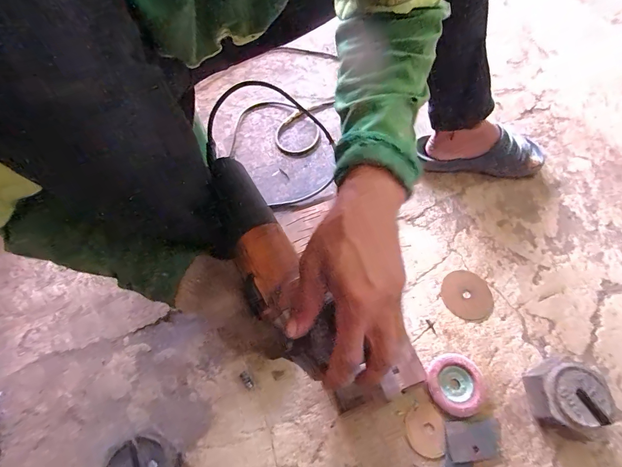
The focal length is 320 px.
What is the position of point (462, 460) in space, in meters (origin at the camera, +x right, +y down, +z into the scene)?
(0.210, 0.314, 0.439)

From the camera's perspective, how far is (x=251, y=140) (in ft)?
2.36

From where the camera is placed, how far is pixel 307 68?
0.83 m

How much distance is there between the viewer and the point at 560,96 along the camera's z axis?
0.75 meters

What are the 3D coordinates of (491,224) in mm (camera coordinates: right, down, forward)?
(350, -17, 618)

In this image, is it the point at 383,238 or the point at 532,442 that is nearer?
the point at 383,238

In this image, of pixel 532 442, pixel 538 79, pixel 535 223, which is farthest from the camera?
pixel 538 79

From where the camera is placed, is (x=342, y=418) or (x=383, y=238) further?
(x=342, y=418)

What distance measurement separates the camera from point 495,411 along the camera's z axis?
0.47m

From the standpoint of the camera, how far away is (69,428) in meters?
0.47

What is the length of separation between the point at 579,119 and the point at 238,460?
3.211ft

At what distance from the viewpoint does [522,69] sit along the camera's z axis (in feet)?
2.70

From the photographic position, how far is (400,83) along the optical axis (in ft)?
0.88

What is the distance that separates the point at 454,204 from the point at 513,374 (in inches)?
12.50

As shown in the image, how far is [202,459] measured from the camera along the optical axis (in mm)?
446

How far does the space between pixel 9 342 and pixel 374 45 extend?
27.18 inches

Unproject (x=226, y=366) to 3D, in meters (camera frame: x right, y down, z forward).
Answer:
(-0.133, 0.210, 0.505)

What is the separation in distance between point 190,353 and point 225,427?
0.12 metres

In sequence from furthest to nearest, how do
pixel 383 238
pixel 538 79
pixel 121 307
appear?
pixel 538 79, pixel 121 307, pixel 383 238

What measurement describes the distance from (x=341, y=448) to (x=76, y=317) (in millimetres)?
476

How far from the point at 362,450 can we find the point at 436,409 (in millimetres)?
122

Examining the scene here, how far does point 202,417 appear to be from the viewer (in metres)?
0.47

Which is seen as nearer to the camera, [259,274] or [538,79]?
[259,274]
